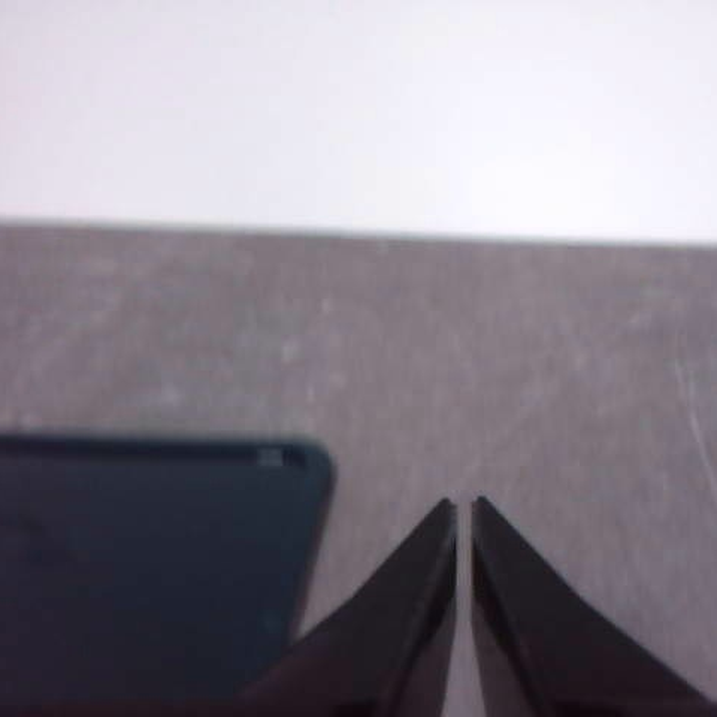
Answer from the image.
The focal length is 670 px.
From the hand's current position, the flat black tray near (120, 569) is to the left.
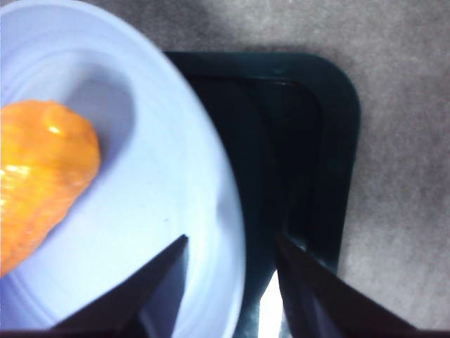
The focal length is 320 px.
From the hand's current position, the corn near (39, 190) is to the left.
